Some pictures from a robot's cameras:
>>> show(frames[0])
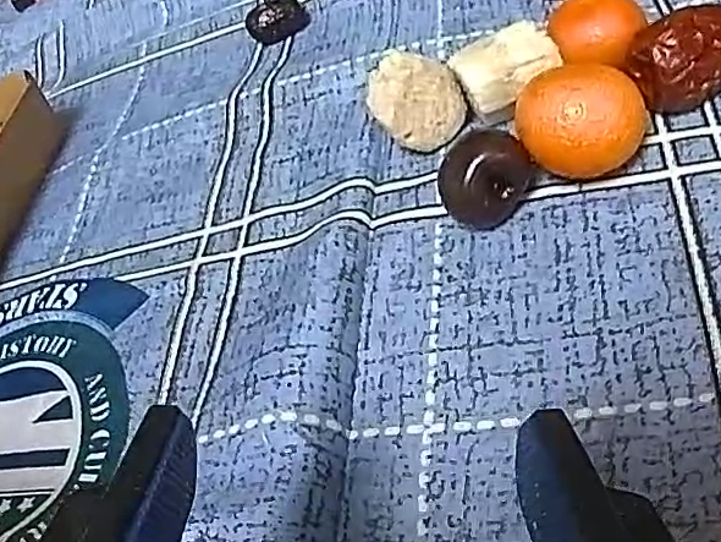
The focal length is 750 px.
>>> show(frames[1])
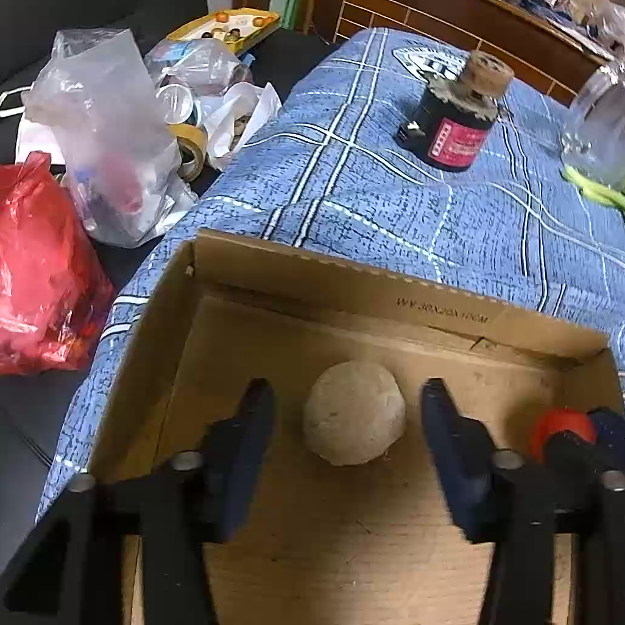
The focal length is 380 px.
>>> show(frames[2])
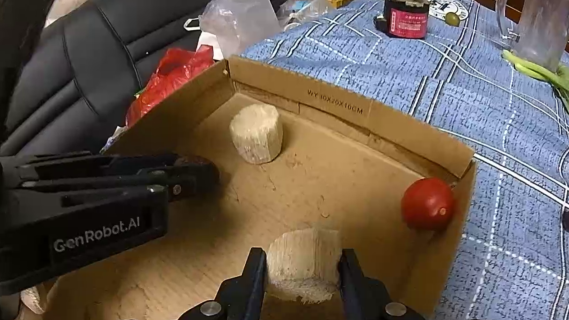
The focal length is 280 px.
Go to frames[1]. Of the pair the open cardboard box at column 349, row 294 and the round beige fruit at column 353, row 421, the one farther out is the open cardboard box.
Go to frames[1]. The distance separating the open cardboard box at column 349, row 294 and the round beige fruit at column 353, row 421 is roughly 5.3 cm.
